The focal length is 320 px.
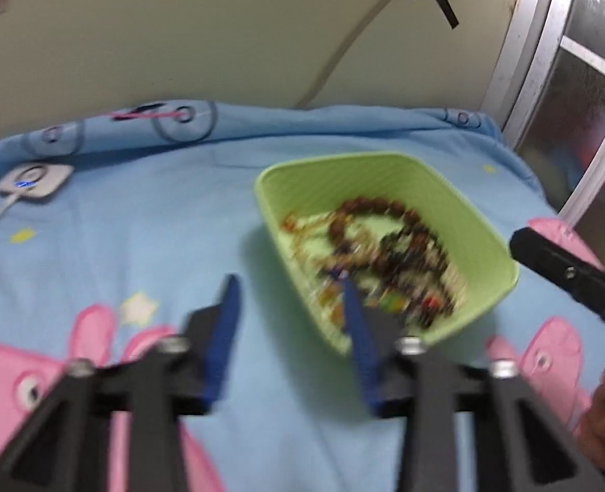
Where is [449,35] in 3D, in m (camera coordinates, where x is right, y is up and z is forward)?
(0.231, 0.312, 0.371)

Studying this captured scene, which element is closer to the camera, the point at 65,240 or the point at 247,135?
the point at 65,240

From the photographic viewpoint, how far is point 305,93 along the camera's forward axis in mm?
374

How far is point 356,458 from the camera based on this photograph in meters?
0.159

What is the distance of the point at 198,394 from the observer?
0.214ft

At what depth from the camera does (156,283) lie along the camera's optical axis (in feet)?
0.711

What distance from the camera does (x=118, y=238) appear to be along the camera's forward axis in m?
0.236

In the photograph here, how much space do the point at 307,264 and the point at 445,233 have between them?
0.434 feet

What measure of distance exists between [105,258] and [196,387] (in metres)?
0.204

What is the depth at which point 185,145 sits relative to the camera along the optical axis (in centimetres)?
31.8

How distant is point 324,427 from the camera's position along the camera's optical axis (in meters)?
0.170

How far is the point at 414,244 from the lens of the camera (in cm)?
26.2

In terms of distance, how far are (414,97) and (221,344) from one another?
48.2 cm

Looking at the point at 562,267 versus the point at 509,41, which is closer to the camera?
the point at 562,267

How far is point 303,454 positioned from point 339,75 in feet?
1.326

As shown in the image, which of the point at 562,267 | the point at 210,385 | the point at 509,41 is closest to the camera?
the point at 210,385

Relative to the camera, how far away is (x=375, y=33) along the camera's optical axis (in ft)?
1.105

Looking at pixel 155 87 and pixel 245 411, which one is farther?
pixel 155 87

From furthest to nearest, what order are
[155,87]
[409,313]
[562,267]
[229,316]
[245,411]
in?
[155,87], [409,313], [245,411], [562,267], [229,316]

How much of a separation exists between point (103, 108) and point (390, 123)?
362 mm

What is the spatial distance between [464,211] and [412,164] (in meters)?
0.073

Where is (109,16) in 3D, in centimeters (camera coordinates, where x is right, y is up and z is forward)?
(-19.0, 22.0, 20.9)

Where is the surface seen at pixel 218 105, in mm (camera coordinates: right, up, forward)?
(-92, 153, 317)
